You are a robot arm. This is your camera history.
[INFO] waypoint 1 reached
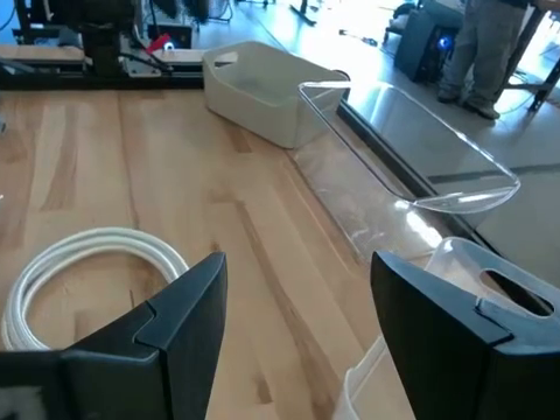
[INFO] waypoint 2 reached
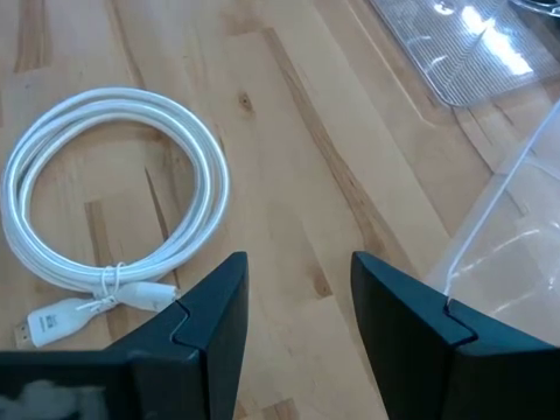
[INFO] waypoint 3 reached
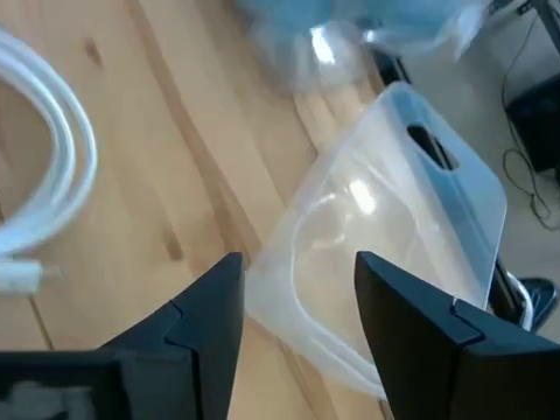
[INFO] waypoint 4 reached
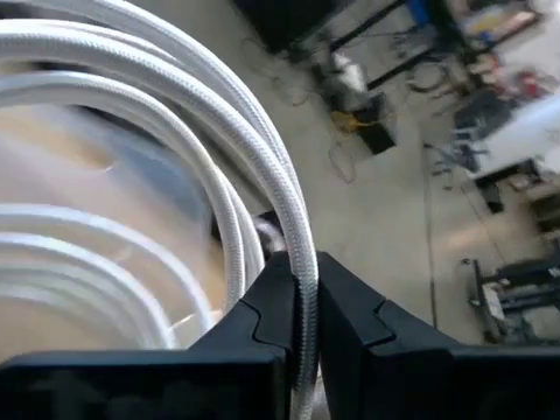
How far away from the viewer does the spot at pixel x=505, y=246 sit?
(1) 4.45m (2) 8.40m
(1) 4.45m
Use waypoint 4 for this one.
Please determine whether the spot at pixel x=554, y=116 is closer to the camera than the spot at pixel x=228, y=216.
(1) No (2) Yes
(1) No
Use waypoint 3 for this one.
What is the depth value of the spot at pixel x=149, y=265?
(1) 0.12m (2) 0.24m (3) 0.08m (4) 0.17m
(2) 0.24m
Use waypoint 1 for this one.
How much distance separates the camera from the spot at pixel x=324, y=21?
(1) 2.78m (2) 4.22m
(2) 4.22m
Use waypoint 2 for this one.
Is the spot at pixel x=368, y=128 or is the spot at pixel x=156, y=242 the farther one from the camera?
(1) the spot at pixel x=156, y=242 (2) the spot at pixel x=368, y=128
(2) the spot at pixel x=368, y=128
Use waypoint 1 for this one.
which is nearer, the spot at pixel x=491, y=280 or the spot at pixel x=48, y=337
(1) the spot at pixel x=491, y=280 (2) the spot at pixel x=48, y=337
(2) the spot at pixel x=48, y=337
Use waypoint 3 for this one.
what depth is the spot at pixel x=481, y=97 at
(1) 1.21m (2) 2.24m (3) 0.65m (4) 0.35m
(2) 2.24m
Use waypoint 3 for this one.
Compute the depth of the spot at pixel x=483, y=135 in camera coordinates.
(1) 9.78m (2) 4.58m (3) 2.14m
(3) 2.14m
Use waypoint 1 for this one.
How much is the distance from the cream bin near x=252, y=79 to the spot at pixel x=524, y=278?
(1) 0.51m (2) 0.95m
(1) 0.51m
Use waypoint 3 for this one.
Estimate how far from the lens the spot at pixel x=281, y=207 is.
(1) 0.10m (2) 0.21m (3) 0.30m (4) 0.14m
(3) 0.30m
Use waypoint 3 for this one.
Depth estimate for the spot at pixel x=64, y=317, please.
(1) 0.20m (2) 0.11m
(1) 0.20m
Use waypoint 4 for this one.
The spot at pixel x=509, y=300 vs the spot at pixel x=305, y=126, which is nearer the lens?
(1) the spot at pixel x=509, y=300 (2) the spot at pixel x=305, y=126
(2) the spot at pixel x=305, y=126
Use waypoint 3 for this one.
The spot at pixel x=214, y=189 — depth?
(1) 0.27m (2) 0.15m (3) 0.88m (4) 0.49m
(1) 0.27m
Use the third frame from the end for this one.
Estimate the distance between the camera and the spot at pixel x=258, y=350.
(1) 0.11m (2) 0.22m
(2) 0.22m
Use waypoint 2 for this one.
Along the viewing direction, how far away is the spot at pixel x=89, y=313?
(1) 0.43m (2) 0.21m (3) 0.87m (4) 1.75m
(2) 0.21m
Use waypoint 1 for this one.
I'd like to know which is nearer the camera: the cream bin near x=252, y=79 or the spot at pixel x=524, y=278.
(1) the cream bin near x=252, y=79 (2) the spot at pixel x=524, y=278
(2) the spot at pixel x=524, y=278
